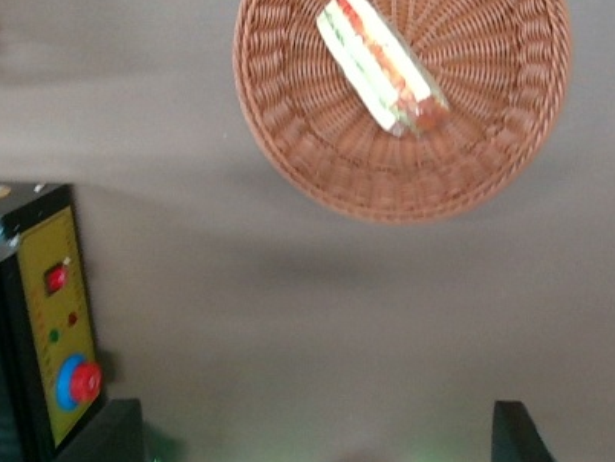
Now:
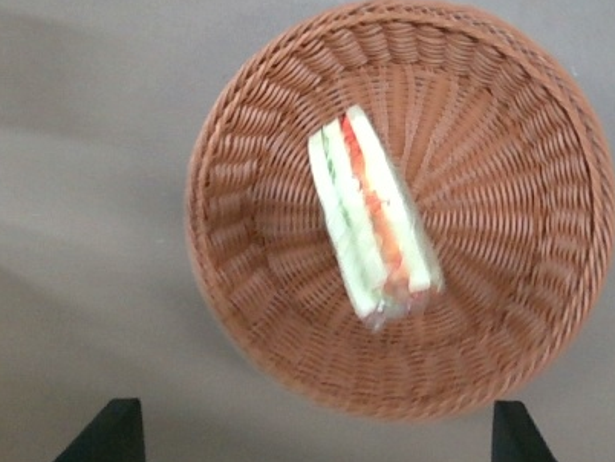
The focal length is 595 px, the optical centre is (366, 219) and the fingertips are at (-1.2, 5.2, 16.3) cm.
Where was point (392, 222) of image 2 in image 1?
[393, 58]
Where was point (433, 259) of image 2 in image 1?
[434, 84]
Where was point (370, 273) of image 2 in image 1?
[385, 97]
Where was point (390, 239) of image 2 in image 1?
[394, 70]
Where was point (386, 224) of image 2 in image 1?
[388, 60]
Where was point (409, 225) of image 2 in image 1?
[407, 58]
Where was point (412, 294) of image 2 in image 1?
[418, 103]
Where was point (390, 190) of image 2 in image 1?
[387, 36]
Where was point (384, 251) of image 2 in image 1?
[392, 80]
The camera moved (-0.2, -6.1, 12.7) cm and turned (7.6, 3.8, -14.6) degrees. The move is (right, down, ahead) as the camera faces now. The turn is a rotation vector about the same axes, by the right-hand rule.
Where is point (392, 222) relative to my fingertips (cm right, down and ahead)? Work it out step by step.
Match in image 1: (393, 58)
Lens distortion: small
Corrected for the turn = (393, 58) rotated by (-7.6, -3.8, 14.6) degrees = (382, 146)
Disparity in y = 146 - 222 = -76 px
Pixels from centre = 146 - 219 = -73 px
Depth = (focal length * move down - pixels from centre * move ahead) / disparity = (595 * (-6.1) - (-73) * 12.7) / (-76) = (-3629.5 - (-927.1)) / (-76) = -2702.4 / (-76) = 35.6 cm
Right of the camera = (x - centre x) * depth / focal length = (392 - 366) * 35.6 / 595 = 1.6 cm
Down from the camera = (y - centre y) * depth / focal length = (222 - 219) * 35.6 / 595 = 0.2 cm
Offset = (right, down, depth) - fingertips = (1.6, 0.2, 35.6) - (-1.2, 5.2, 16.3) = (2.8, -5.0, 19.3) cm
Between the fingers? no
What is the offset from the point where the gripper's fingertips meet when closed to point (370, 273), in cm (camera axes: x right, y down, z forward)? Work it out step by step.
Match in image 1: (385, 97)
Lens distortion: small
Corrected for the turn = (385, 97) rotated by (-7.6, -3.8, 14.6) degrees = (366, 180)
Disparity in y = 180 - 273 = -93 px
Pixels from centre = 180 - 219 = -39 px
Depth = (focal length * move down - pixels from centre * move ahead) / disparity = (595 * (-6.1) - (-39) * 12.7) / (-93) = (-3629.5 - (-495.3)) / (-93) = -3134.2 / (-93) = 33.7 cm
Right of the camera = (x - centre x) * depth / focal length = (370 - 366) * 33.7 / 595 = 0.2 cm
Down from the camera = (y - centre y) * depth / focal length = (273 - 219) * 33.7 / 595 = 3.1 cm
Offset = (right, down, depth) - fingertips = (0.2, 3.1, 33.7) - (-1.2, 5.2, 16.3) = (1.4, -2.1, 17.4) cm
Between the fingers? no
